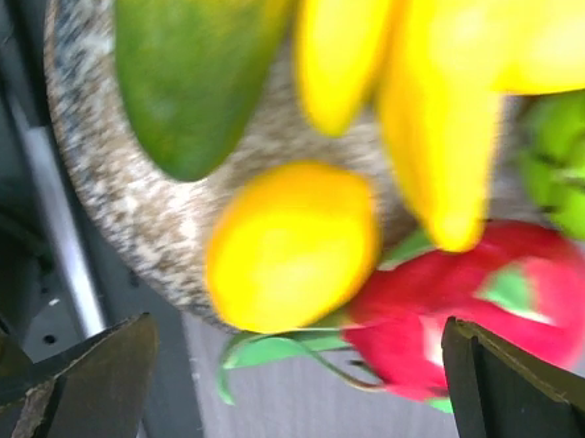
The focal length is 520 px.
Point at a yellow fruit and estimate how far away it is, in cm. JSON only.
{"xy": [295, 244], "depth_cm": 19.7}
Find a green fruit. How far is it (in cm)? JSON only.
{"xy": [200, 19], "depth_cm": 14.7}
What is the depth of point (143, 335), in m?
0.14
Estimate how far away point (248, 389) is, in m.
0.34
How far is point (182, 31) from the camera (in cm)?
14.8
